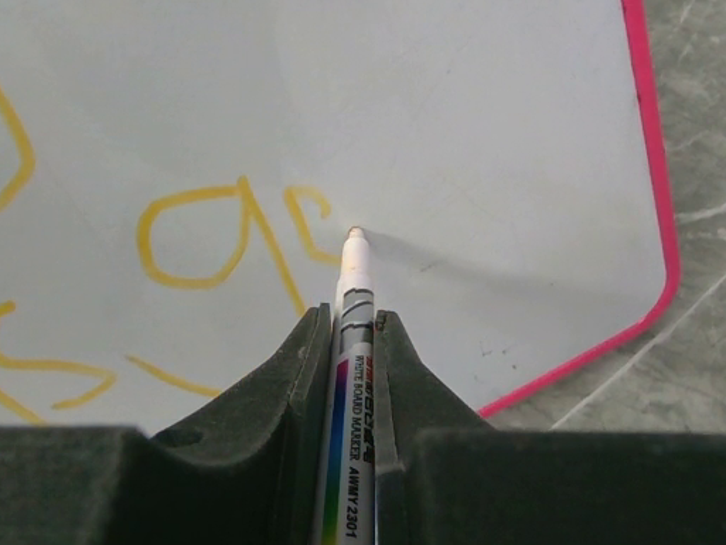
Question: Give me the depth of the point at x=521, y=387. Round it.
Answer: It's 26 centimeters away.

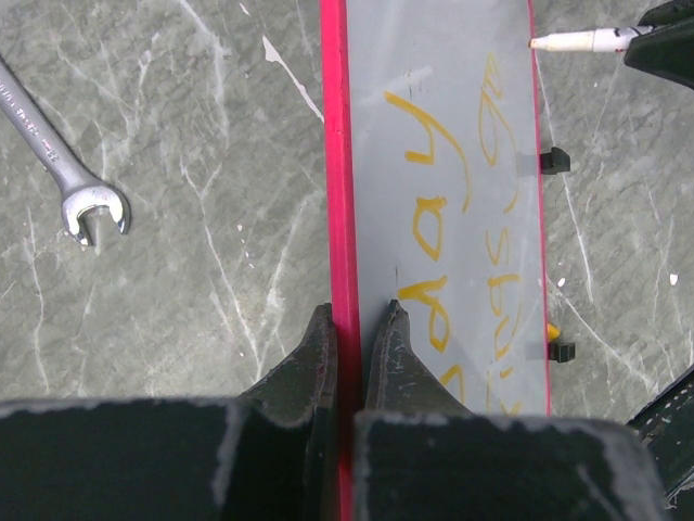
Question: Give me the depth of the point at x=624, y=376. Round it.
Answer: It's 38 centimeters away.

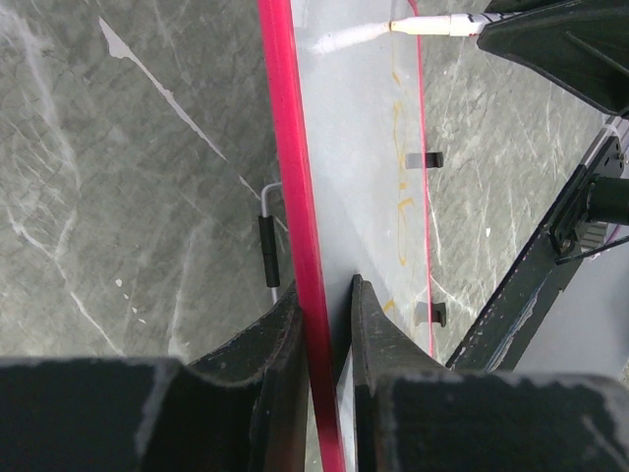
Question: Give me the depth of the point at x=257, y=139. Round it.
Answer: It's 30 centimeters away.

